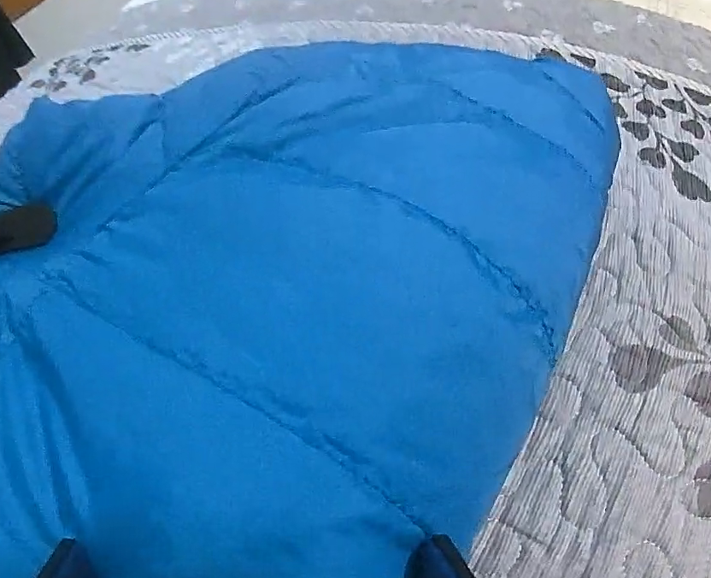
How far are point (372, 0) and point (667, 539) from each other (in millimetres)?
535

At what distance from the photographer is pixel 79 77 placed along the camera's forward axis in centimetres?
55.7

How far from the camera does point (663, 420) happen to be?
19.5 cm

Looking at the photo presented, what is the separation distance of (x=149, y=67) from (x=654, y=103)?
0.477 m

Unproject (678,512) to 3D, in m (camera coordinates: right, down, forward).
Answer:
(0.135, 0.078, 0.170)

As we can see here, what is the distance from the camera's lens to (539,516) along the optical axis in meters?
0.182

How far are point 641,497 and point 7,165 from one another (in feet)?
0.914

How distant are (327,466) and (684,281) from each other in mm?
222

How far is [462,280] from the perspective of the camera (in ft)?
0.479

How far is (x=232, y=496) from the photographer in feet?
0.361

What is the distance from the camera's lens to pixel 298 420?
0.121 m

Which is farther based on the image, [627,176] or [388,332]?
[627,176]

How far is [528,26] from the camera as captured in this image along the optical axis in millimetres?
423

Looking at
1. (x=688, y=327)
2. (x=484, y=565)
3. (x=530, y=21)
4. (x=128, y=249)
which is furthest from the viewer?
(x=530, y=21)

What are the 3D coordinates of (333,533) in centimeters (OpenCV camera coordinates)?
(-0.4, 5.4, 10.9)

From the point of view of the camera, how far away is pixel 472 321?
142 millimetres

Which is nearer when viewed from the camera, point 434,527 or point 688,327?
point 434,527
